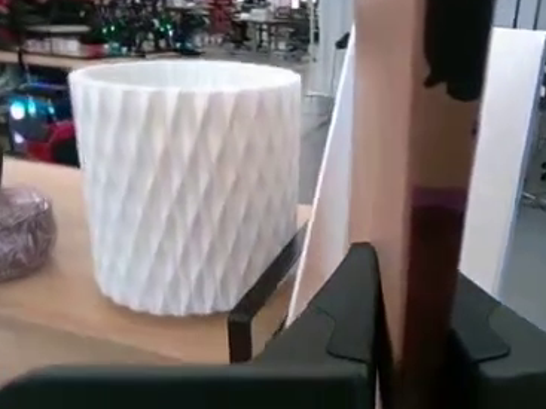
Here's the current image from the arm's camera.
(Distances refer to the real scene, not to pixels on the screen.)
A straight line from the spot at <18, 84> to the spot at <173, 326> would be three hundred seventy-three centimetres long.
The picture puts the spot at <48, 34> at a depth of three hundred thirty-five centimetres.
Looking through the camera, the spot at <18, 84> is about three hundred forty-nine centimetres away.
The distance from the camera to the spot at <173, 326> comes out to twenty-six centimetres.
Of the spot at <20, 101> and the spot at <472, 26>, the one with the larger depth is the spot at <20, 101>.
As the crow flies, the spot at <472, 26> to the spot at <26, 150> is three hundred sixty-eight centimetres.
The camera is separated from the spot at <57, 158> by three hundred eight centimetres.
